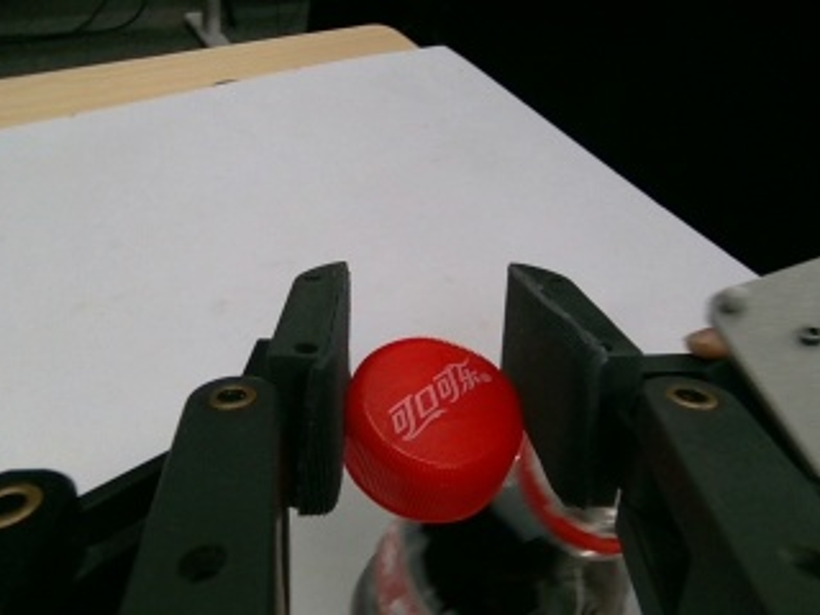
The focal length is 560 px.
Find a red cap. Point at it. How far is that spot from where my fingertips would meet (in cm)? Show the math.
Where the fingertips would meet: pixel (437, 344), depth ≈ 11.4 cm
Red cap: pixel (431, 426), depth ≈ 9.2 cm
Forward = object depth − fingertip depth = 9.2 − 11.4 = -2.2 cm
Right of the fingertips ≈ -0.3 cm
Down from the fingertips ≈ 1.2 cm
Total distance = √(forward² + right² + down²) = √((-2.2)² + (-0.3)² + 1.2²) = 2.5 cm
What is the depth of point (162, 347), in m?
0.309
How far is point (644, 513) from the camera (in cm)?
7.5
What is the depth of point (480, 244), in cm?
41.4
